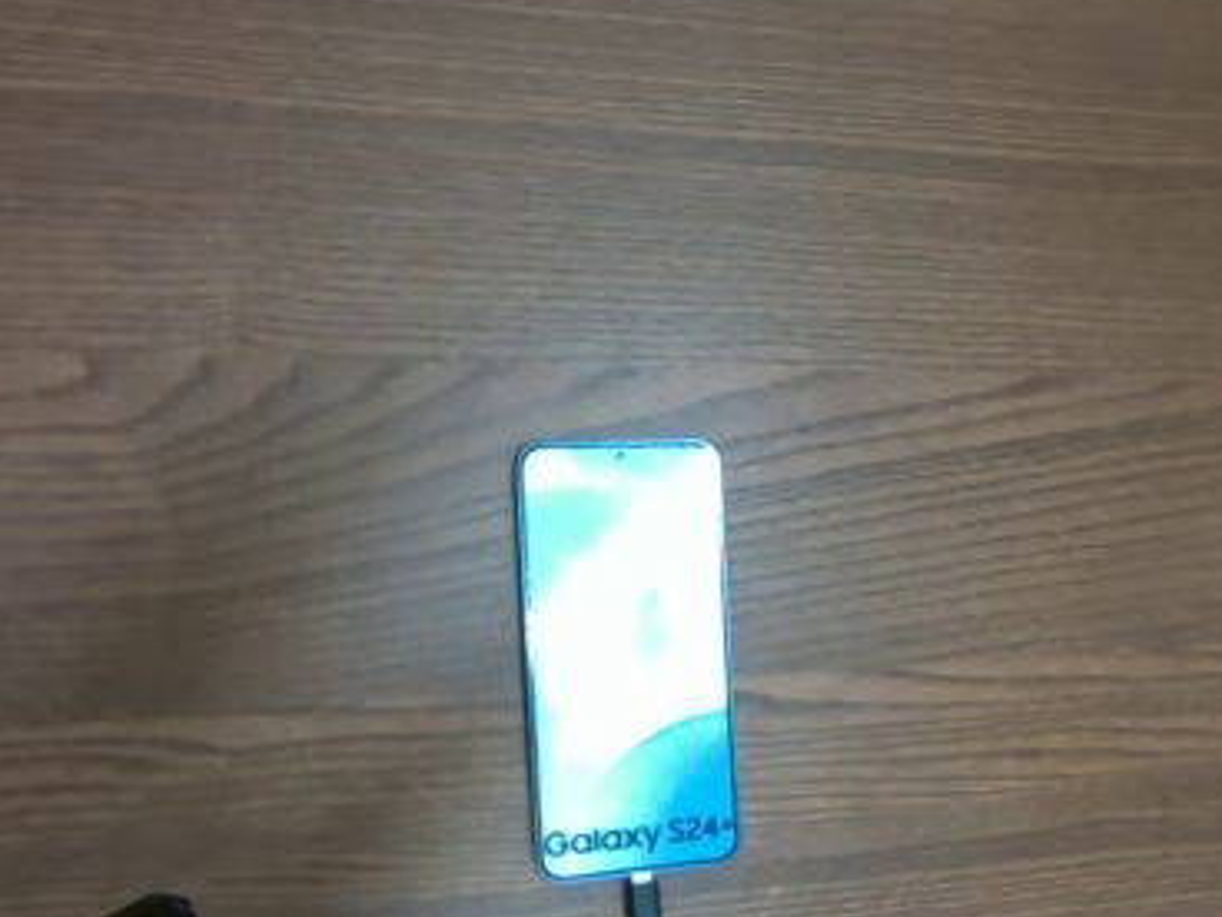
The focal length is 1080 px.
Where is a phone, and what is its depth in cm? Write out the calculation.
Position in the image: (615, 496)
Opposite edges: (616, 443), (637, 867)
Size in pixels = √((637 − 616)² + (867 − 443)²) = 425 px
Real size ≈ 15.6 cm
Distance = focal length × real size / size in pixels = 1080 × 15.6 / 425 = 39.6 cm
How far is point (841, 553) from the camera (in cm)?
43.4
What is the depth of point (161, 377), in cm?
36.5
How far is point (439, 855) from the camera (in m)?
0.385
